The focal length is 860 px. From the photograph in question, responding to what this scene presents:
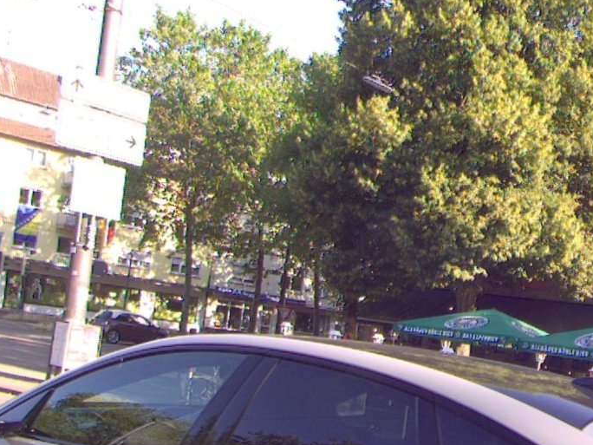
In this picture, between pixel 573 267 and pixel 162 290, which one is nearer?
pixel 573 267

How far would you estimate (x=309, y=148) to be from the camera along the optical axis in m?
29.9

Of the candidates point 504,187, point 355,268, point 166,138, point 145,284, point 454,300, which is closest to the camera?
point 504,187

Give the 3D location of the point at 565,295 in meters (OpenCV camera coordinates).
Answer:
(9.61, 2.37, 29.74)

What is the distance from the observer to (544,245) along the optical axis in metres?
26.4

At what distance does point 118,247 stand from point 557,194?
4458cm

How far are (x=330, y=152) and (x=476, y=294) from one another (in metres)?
7.71

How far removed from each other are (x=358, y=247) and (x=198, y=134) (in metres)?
15.7

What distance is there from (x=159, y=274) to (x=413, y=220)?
45.5 m

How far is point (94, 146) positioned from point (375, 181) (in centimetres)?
1072

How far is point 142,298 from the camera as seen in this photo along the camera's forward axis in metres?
68.5

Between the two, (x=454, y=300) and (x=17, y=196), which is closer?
(x=454, y=300)

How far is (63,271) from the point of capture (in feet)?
216

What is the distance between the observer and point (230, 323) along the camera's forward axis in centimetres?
7248

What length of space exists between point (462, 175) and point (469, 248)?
2.13 meters

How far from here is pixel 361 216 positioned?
1100 inches

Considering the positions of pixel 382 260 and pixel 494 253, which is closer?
pixel 494 253

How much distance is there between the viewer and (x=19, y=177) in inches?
2541

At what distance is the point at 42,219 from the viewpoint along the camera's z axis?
65168 mm

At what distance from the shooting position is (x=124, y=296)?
6793cm

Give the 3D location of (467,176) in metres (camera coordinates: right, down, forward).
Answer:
(5.38, -1.45, 27.05)

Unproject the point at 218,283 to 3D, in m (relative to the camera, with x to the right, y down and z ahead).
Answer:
(-5.99, 4.78, 71.64)

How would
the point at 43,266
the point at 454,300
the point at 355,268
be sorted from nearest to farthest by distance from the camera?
1. the point at 355,268
2. the point at 454,300
3. the point at 43,266
